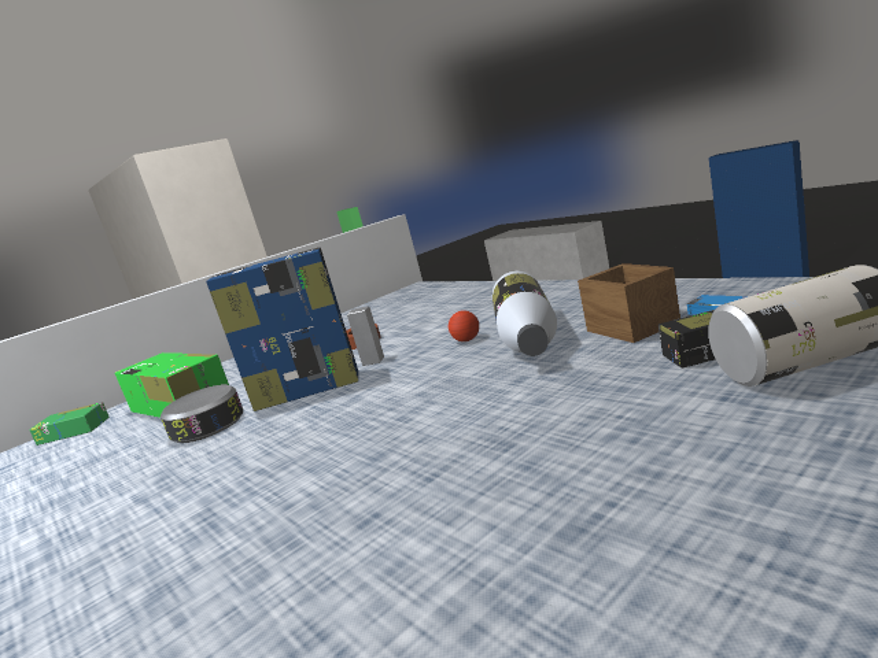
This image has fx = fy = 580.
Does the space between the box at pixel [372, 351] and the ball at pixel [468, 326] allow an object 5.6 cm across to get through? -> yes
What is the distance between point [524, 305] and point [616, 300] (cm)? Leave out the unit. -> 9.3
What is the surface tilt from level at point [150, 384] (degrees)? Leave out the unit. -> 90
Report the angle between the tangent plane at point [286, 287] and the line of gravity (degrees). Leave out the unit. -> 0
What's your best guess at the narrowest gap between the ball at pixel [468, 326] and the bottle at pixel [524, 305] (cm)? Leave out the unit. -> 2.3
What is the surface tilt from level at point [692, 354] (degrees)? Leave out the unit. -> 90
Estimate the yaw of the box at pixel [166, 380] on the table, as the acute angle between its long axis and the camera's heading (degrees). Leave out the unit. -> 47
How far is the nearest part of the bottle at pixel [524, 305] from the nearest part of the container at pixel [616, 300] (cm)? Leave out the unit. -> 3.3
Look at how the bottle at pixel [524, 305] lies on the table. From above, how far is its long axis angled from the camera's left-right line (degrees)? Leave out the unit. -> 87
